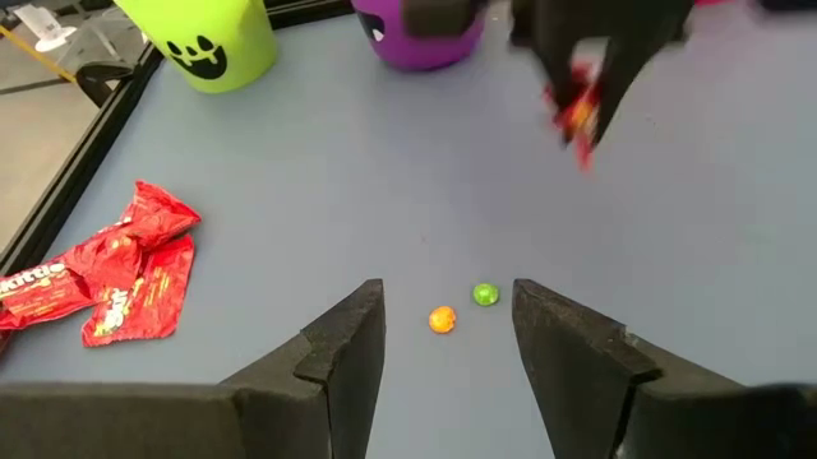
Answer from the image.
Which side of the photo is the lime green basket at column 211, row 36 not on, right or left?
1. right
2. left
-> 1
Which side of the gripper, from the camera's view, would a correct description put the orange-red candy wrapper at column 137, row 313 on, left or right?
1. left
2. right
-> 1
